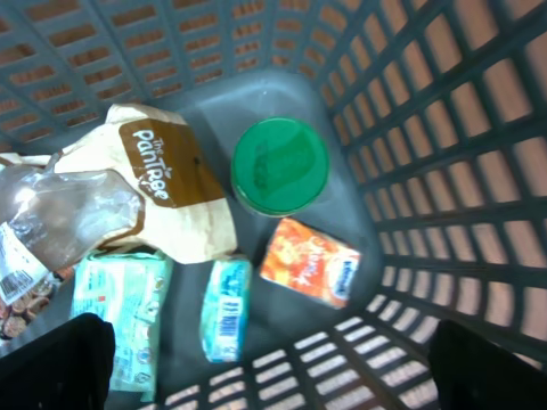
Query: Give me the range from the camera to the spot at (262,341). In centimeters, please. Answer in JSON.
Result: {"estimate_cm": 31.3}
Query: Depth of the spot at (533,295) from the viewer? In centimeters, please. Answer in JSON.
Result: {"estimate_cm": 17.5}
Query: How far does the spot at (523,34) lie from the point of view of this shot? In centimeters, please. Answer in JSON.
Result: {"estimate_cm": 14.3}
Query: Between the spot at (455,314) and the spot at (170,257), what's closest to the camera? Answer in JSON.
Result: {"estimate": "spot at (455,314)"}
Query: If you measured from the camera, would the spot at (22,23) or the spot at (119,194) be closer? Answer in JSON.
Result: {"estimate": "spot at (22,23)"}
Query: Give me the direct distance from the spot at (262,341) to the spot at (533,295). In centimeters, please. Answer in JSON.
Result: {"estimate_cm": 20.5}
